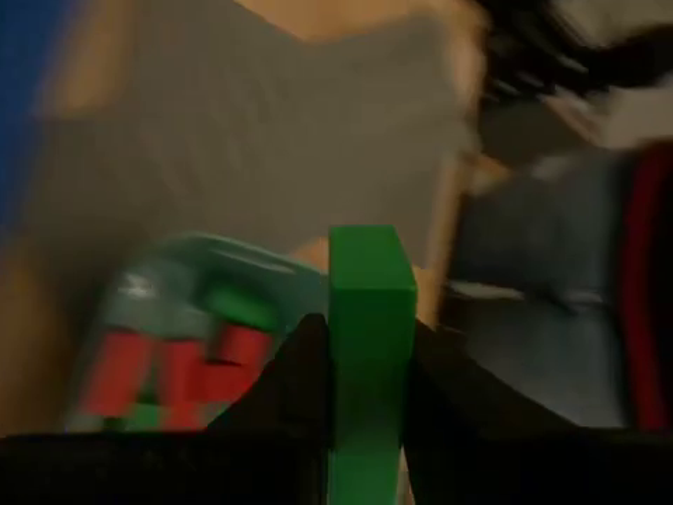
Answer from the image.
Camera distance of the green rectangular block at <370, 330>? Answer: 82 millimetres
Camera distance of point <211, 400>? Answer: 371 millimetres
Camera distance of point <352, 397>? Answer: 85 millimetres
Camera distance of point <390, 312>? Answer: 81 millimetres
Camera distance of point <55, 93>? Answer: 329 millimetres
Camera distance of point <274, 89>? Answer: 440 millimetres
